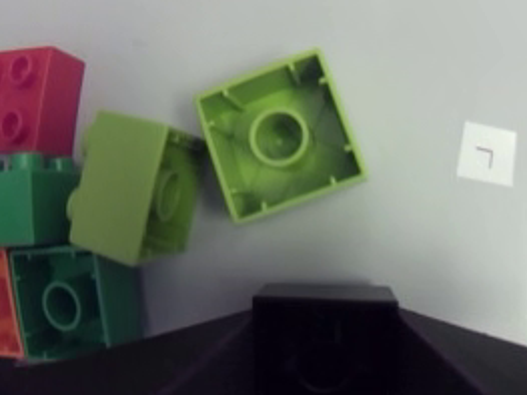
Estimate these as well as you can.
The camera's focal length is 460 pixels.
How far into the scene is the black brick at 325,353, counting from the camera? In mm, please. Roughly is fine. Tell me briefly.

Depth: 98 mm.

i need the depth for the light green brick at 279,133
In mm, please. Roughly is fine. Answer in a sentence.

It's roughly 104 mm from the lens.

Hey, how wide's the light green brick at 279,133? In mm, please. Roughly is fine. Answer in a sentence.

I'd say 31 mm.

